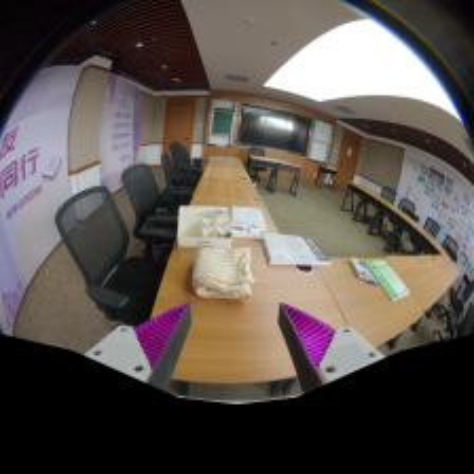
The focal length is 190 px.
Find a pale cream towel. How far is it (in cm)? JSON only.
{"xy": [219, 271], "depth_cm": 54.5}
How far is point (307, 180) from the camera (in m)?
5.952
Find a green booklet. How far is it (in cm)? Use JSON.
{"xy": [386, 276], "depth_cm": 68.5}
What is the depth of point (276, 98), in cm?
433.6
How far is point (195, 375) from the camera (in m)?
0.313
